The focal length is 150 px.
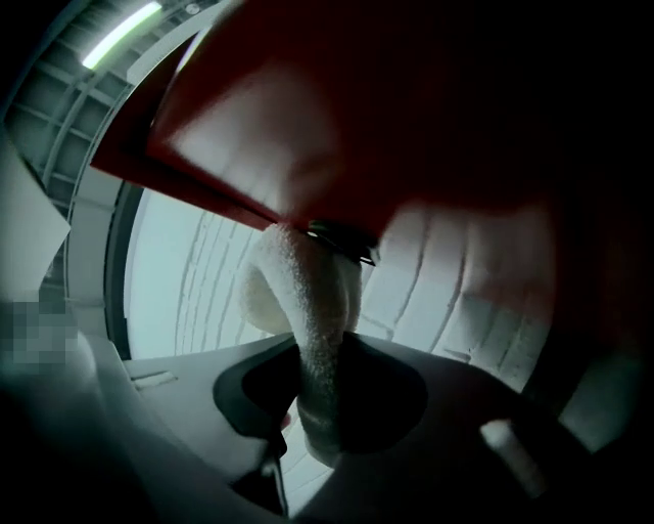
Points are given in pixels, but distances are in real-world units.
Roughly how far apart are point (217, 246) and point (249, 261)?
13.47 inches

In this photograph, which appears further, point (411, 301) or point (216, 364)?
point (411, 301)

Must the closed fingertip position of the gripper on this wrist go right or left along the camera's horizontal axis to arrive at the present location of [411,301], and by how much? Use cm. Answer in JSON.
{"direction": "right", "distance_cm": 12.8}

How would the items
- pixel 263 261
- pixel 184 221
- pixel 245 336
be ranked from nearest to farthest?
pixel 263 261, pixel 245 336, pixel 184 221

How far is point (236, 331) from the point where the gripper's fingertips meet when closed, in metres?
0.284

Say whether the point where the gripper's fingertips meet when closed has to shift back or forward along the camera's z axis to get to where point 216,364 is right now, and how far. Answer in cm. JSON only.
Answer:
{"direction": "back", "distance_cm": 6.1}

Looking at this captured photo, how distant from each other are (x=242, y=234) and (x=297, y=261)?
0.968 ft

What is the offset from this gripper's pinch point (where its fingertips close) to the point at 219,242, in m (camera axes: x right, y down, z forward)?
(-0.270, -0.093, 0.245)

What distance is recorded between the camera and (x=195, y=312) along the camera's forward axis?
35.6 cm

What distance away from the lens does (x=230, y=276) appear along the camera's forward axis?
31.7 cm

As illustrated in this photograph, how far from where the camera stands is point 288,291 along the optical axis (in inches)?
3.45

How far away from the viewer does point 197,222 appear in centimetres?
41.2

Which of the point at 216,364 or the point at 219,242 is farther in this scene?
the point at 219,242

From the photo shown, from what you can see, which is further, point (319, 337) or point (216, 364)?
point (319, 337)

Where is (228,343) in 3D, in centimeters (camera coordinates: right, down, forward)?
(-22.6, 19.8, 29.4)

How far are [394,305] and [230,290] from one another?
0.333 metres

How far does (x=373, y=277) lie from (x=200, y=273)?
449mm

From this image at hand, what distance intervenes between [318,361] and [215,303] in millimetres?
373

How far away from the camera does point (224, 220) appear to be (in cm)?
35.7

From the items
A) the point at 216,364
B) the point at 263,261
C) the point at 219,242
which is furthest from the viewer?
the point at 219,242

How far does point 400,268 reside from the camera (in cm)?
21.1

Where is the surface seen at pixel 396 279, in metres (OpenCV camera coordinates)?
(0.102, 0.032, 0.210)

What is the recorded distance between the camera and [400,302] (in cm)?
20.4

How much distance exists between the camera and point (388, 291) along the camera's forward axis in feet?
0.695

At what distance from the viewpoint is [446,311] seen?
18.0 centimetres

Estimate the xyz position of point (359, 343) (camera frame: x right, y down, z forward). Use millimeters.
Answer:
(17, 46, 75)

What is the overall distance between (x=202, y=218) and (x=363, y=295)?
513mm
